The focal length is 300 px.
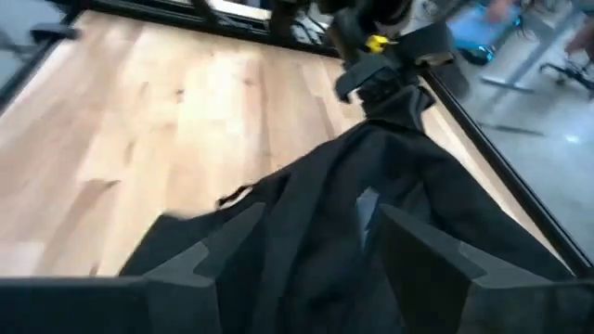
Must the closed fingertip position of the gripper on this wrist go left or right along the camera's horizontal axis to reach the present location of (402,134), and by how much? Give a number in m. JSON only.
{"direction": "right", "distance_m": 0.100}

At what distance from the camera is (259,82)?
518 millimetres

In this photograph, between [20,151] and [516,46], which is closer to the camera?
[20,151]

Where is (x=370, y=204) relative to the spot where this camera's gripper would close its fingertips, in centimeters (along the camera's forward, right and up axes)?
(17.0, 5.9, -1.6)

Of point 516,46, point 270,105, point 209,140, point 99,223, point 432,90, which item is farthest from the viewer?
point 516,46

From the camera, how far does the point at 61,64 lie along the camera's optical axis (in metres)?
0.416

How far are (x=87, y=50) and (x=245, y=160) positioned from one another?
306 mm

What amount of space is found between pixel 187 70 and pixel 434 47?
365mm

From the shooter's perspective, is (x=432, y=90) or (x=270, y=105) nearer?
(x=270, y=105)

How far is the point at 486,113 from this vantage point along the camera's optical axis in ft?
8.077

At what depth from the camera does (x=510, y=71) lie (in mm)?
3143

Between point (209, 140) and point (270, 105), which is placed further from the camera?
point (270, 105)

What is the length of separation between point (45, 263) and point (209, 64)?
0.372m

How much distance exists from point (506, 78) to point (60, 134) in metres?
3.782

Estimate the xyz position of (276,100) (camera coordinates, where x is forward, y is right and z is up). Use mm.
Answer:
(496, -32, 109)

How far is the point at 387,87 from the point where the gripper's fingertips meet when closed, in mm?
245

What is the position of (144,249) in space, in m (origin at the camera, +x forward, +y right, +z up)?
(0.268, -0.135, -0.074)

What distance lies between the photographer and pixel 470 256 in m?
0.067

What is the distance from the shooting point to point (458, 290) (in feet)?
0.204

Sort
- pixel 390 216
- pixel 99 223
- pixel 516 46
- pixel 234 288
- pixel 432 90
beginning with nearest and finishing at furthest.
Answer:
pixel 234 288 → pixel 390 216 → pixel 99 223 → pixel 432 90 → pixel 516 46

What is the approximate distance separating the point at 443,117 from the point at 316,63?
28.5 cm

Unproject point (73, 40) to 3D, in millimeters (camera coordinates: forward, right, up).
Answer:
(458, -340, 194)

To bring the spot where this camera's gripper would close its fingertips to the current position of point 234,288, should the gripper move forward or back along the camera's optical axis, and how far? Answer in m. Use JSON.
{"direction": "back", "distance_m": 0.042}

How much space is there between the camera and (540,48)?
9.483 ft

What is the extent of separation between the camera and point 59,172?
1.009ft

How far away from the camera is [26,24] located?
0.448m

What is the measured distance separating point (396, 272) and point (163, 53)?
1.731ft
